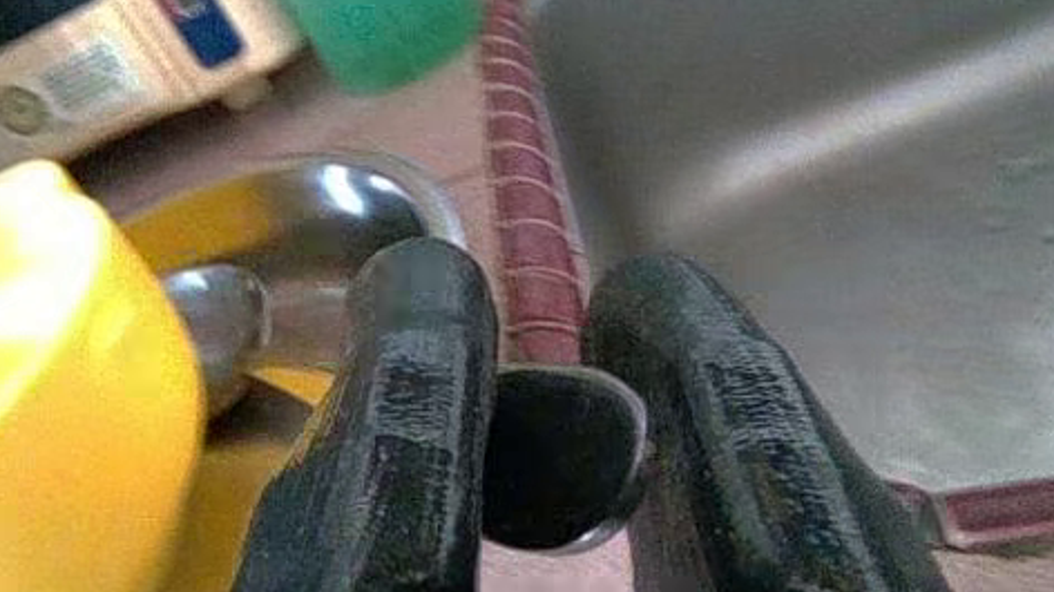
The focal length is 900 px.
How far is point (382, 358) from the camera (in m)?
0.075
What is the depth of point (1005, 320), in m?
0.323
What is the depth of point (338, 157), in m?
0.195
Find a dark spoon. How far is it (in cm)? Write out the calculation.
Pixel: (563, 459)
Edges: (563, 553), (570, 366)
Size in pixels = √((570 − 563)² + (553 − 366)²) = 187 px
True size ≈ 1.8 cm
Depth = focal length × true size / size in pixels = 900 × 1.8 / 187 = 8.7 cm
